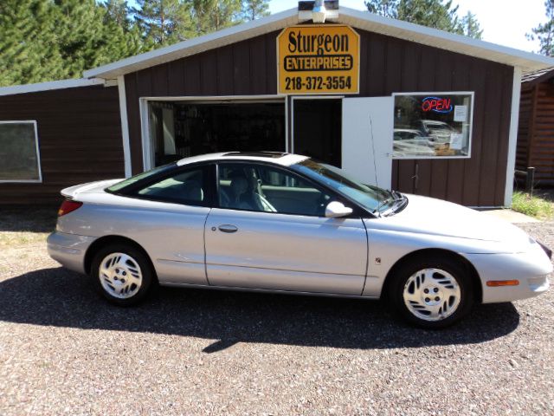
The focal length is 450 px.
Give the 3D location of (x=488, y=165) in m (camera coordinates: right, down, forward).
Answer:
(4.13, -0.82, 8.79)

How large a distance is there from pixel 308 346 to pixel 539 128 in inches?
439

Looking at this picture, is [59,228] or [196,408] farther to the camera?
[59,228]

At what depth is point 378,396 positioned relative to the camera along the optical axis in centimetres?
294

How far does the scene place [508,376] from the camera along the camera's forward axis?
124 inches

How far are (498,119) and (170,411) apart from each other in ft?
26.7

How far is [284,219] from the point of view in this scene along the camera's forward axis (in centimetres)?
393

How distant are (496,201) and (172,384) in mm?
7837

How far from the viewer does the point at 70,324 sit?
13.2ft

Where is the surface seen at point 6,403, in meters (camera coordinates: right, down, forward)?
(-1.72, 1.24, 2.87)

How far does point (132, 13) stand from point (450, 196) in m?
33.5

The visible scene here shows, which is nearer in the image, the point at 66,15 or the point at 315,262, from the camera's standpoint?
the point at 315,262

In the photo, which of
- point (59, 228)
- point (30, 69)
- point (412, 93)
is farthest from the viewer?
point (30, 69)

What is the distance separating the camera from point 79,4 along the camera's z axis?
22125mm

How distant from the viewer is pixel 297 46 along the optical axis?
335 inches

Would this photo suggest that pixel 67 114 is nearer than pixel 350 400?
No

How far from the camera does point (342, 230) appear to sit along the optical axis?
3.80 metres

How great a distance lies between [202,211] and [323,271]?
1.21m

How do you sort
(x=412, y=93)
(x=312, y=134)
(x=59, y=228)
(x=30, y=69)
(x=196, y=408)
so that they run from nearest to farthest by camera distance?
(x=196, y=408), (x=59, y=228), (x=412, y=93), (x=312, y=134), (x=30, y=69)

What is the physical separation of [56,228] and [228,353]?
2.34 metres

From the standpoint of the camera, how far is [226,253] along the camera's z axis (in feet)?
13.2

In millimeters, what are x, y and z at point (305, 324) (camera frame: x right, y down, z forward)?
(249, 1031, 3994)

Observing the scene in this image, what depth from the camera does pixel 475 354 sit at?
3432mm
